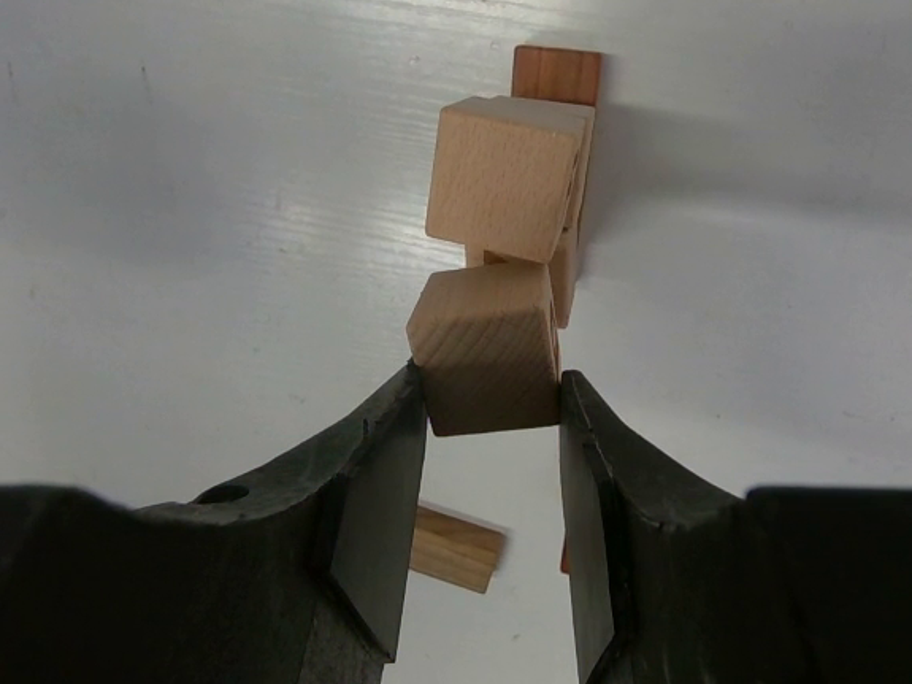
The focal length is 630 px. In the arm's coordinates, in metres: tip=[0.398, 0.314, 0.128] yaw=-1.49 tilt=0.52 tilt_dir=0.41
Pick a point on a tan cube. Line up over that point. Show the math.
Tan cube: pixel (482, 340)
Going straight down, the gripper lands at: (493, 381)
Gap right in the picture ≈ 0.001 m
Gap up in the picture ≈ 0.016 m
Picture right, in the arm's axes = (cos(yaw), sin(yaw)) = (cos(-1.49), sin(-1.49)) = (0.081, -0.997)
Picture up, in the arm's axes = (-sin(yaw), cos(yaw)) = (0.997, 0.081)
Move = gap right × picture right + gap up × picture up = 0.001 × (0.081, -0.997) + 0.016 × (0.997, 0.081) = (0.016, 0.000) m
Target = tip + move = (0.398, 0.314) + (0.016, 0.000) = (0.414, 0.314) m
Distance to move = √(0.016² + 0.000²) = 0.016 m
Already lined up (within 0.02 m)? 0.016 < 0.02, so yes
